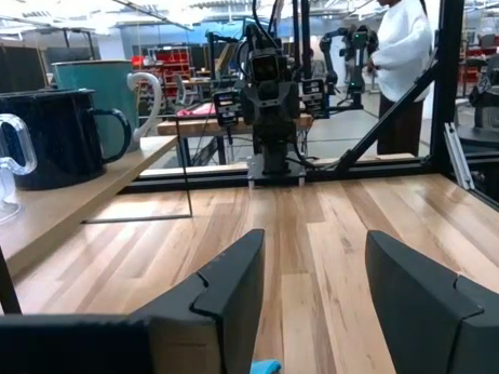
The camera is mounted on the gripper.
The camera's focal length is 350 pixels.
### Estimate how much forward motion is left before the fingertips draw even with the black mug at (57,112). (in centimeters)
I'd say 24.0 centimeters.

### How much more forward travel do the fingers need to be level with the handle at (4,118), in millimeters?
160 millimeters from the fingertips.

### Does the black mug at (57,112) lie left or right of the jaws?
Left!

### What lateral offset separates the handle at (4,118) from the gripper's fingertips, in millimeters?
Roughly 221 millimeters left for the handle at (4,118).

